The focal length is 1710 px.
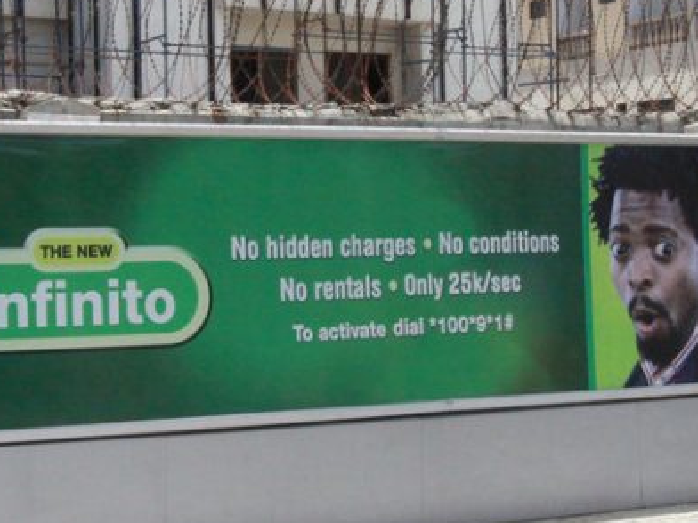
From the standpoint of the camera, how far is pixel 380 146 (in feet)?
31.0

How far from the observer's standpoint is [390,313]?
372 inches

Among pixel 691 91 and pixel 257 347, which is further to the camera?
pixel 691 91

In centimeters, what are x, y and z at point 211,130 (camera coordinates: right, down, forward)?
(-71, -68, 901)

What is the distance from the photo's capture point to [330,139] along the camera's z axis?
930 cm

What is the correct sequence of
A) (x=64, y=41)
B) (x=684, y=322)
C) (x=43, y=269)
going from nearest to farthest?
(x=43, y=269) < (x=684, y=322) < (x=64, y=41)

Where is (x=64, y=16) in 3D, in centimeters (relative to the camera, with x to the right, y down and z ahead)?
(-442, -382, 2727)

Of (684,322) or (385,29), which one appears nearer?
(684,322)

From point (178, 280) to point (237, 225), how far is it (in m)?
0.44

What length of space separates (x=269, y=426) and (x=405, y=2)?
18280mm

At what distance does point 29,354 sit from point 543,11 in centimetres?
490

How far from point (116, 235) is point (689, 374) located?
365 centimetres

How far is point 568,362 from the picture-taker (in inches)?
390

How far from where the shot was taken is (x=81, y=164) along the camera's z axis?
8723 millimetres

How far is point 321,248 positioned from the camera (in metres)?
9.26

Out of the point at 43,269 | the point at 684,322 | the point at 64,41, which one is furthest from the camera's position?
the point at 64,41

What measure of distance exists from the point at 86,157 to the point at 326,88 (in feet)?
5.78

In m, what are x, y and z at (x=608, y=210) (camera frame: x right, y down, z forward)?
(1.53, -0.30, 10.06)

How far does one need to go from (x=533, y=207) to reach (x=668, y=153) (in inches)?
39.5

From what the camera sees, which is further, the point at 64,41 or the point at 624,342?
the point at 64,41

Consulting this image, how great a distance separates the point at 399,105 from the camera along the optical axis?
1004 centimetres

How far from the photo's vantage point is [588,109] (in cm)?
1062

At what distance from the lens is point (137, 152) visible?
8.86 m
